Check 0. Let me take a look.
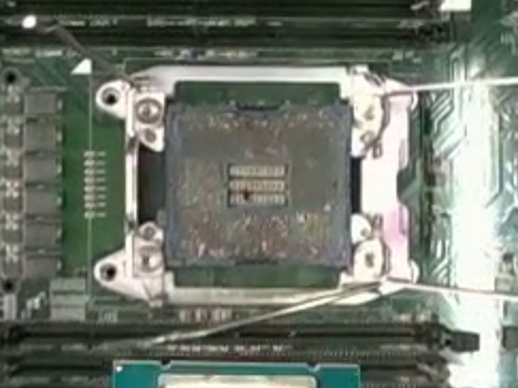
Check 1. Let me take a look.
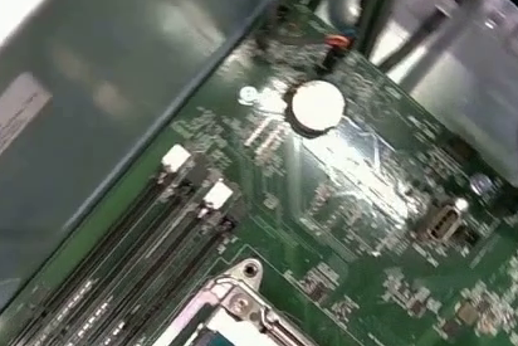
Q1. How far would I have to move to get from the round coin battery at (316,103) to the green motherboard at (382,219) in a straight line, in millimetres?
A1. 53

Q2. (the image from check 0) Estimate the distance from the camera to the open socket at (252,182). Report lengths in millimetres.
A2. 270

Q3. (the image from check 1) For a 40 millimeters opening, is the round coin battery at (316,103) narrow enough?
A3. Yes.

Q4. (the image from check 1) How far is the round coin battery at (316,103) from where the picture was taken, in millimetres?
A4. 195

